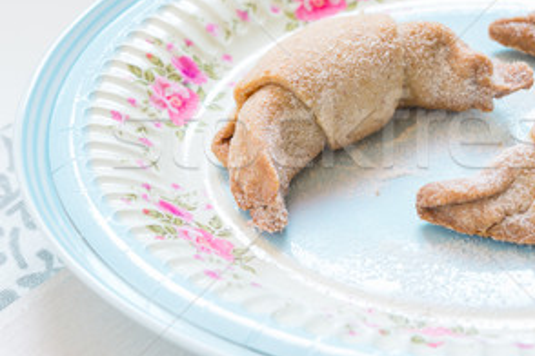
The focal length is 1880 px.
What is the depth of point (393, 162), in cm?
59.4
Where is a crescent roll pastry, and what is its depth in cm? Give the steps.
Position in the image: (344, 98)
Endpoints: (217, 153), (523, 66)
Span in the image = √((523 - 217)² + (153 - 66)²) = 318 px
Physical span ≈ 10.1 cm
Distance from the camera = focal length × physical span / span in the image = 1880 × 10.1 / 318 = 59.7 cm
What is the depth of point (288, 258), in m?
0.55
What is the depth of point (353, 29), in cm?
61.2
